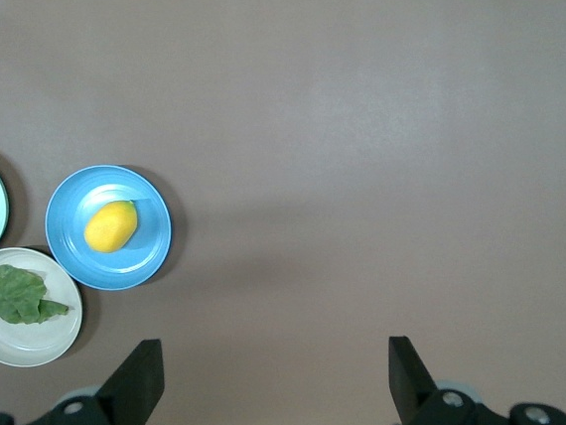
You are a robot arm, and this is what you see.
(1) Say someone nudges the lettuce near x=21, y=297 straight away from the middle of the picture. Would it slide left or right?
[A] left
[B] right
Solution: [A]
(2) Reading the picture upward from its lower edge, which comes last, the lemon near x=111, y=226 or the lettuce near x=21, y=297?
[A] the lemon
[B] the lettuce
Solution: [A]
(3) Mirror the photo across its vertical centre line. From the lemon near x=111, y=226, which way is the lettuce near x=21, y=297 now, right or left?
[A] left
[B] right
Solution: [B]
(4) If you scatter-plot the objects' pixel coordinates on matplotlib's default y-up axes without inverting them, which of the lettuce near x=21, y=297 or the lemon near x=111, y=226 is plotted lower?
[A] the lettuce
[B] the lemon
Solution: [B]
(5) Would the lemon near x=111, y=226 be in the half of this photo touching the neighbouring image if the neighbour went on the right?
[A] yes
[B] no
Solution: [B]
